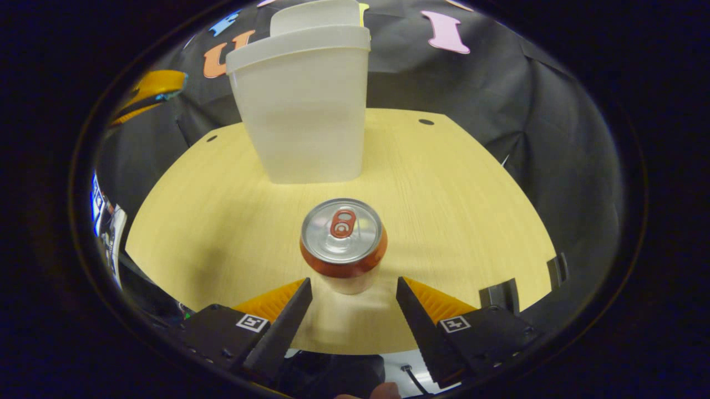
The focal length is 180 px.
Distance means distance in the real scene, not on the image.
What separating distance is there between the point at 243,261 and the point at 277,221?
8.3 cm

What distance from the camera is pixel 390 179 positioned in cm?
29.0

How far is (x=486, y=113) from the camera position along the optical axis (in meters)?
0.48

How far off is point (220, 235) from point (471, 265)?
36.6 centimetres

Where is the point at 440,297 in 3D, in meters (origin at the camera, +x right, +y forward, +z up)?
(0.061, 0.102, -0.063)

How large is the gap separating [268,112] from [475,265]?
1.156 feet

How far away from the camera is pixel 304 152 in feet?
0.81

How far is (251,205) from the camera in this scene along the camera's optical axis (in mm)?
267

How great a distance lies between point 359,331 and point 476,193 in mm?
300

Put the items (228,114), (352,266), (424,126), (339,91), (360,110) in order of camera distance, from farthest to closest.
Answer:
(228,114), (424,126), (360,110), (339,91), (352,266)

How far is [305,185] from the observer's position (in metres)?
0.29

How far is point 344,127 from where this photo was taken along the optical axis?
215mm

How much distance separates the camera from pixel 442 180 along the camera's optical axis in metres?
0.29

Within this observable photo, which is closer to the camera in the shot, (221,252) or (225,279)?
(225,279)

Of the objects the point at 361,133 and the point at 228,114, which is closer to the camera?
the point at 361,133

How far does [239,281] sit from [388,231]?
208 mm

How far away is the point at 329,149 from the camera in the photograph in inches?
9.66

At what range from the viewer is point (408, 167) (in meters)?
0.31

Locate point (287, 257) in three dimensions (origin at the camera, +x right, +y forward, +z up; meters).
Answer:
(-0.080, 0.210, -0.056)

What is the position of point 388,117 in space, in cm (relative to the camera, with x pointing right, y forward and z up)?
(11.3, 48.5, 35.6)

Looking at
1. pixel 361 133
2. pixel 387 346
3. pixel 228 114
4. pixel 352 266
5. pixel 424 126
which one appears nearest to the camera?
pixel 352 266

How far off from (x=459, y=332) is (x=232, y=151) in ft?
1.95

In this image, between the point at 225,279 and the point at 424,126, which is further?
the point at 424,126
